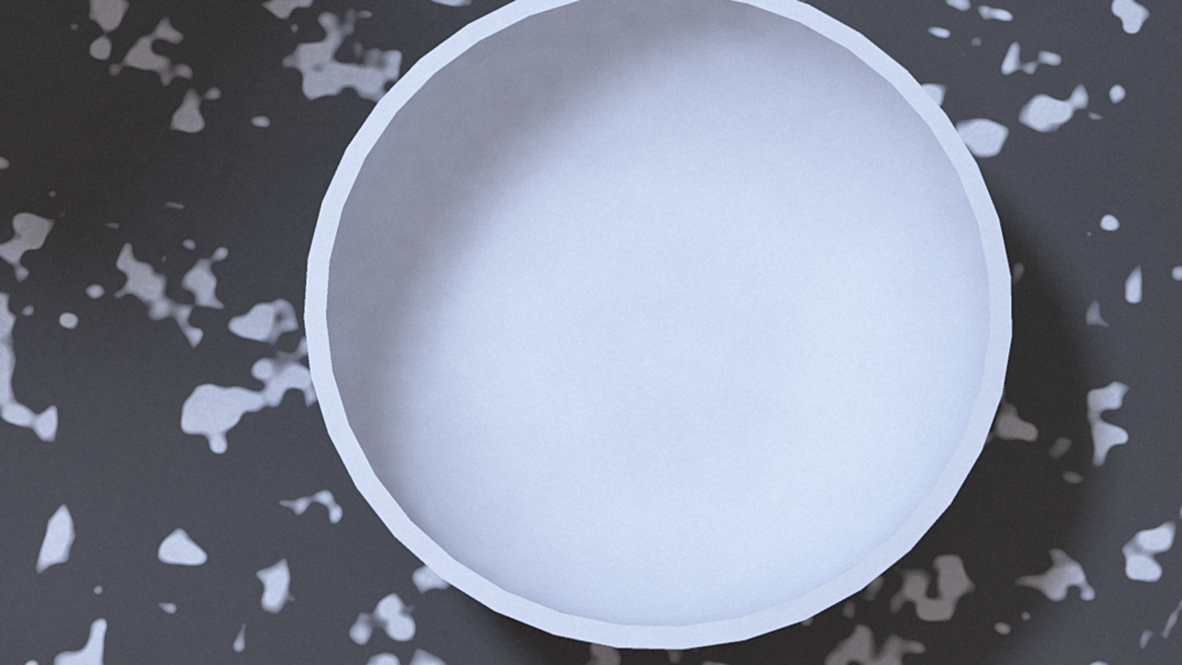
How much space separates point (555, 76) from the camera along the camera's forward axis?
14.03 inches

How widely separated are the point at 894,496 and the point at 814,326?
34 mm

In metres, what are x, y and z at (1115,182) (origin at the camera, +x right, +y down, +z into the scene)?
(0.081, -0.023, 0.369)

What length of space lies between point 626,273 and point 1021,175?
0.209 feet

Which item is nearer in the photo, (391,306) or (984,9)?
(391,306)

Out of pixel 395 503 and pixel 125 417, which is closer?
pixel 395 503

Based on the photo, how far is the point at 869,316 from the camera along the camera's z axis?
355mm

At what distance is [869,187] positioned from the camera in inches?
13.96

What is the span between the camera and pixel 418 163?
13.83 inches

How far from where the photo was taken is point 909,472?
33.8 cm

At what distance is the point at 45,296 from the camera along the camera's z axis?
366mm

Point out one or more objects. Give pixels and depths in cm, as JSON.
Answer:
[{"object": "bowl", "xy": [657, 315], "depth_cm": 35.9}]

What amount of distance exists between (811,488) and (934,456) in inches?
0.87

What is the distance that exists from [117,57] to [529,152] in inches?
2.73

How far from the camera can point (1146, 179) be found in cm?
36.9

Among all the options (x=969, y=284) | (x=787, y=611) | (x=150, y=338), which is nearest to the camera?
(x=787, y=611)

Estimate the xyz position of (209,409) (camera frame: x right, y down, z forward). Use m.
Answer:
(-0.058, 0.012, 0.360)

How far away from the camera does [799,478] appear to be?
35.0 cm
